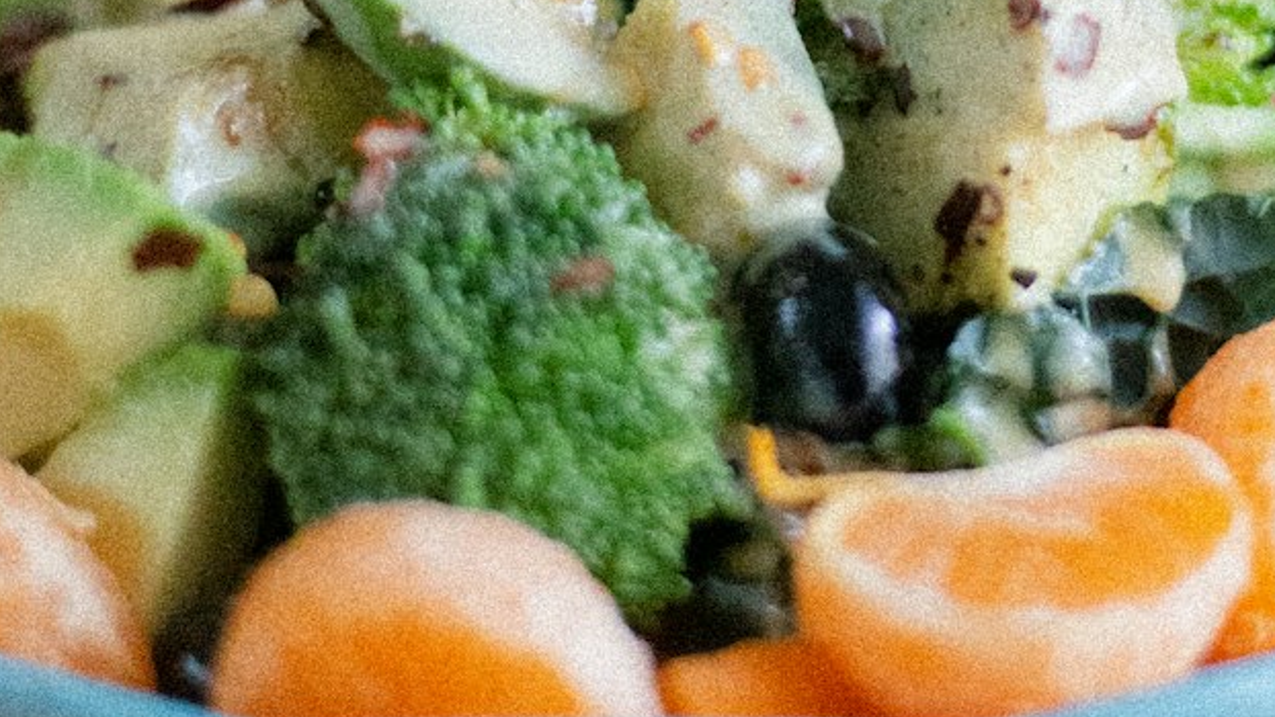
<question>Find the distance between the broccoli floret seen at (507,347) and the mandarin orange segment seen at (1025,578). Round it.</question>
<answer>4 centimeters</answer>
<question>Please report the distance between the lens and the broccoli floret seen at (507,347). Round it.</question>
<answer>33 centimeters</answer>
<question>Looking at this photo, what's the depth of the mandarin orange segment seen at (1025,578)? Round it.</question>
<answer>31 centimeters</answer>
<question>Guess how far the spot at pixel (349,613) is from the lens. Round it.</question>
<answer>31 centimeters</answer>
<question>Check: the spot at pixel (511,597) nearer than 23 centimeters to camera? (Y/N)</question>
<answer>N</answer>
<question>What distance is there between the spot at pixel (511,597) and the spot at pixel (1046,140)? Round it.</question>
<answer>6 centimeters</answer>
